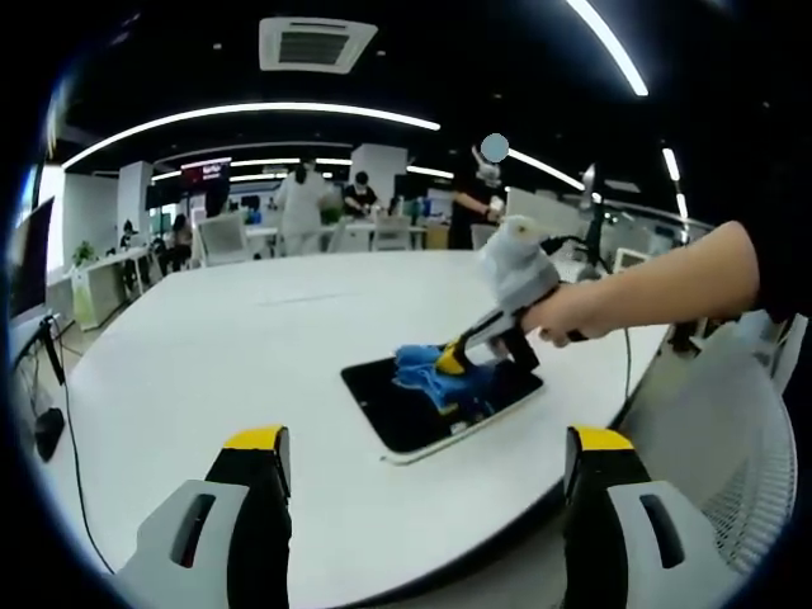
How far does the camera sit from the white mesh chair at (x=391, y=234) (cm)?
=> about 346.5 cm
